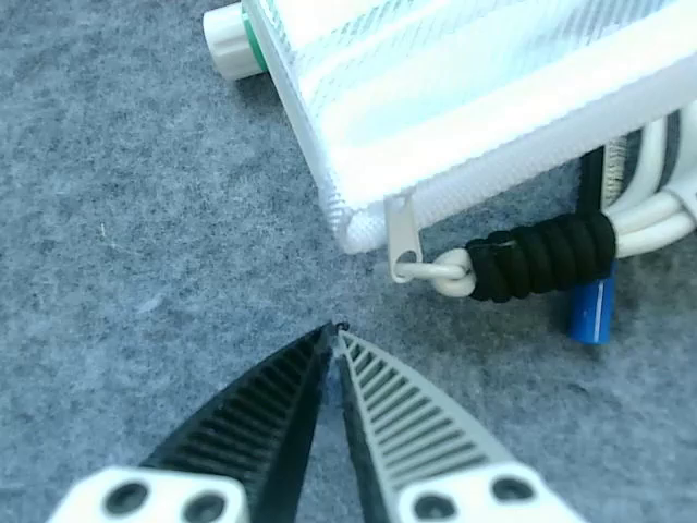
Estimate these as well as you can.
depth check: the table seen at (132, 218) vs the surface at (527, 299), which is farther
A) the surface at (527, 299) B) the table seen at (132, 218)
B
